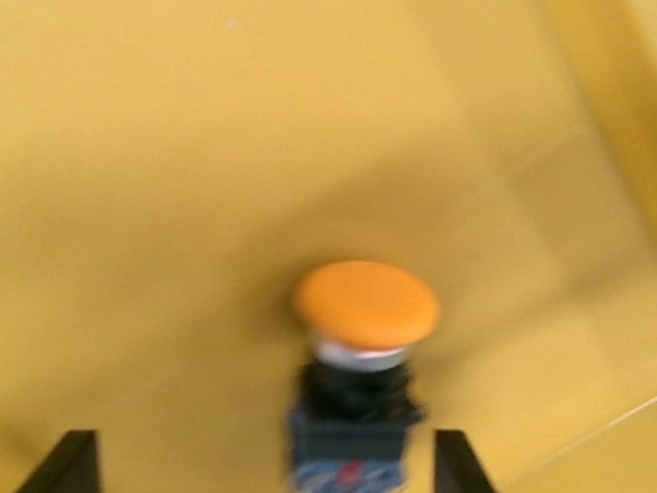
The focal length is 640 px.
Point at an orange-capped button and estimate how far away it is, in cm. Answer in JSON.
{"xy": [367, 305], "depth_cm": 17.3}
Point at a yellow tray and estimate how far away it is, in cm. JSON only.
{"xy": [161, 77], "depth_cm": 16.8}
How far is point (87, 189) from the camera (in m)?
0.178
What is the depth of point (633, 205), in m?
0.195
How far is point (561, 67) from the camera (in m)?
0.176
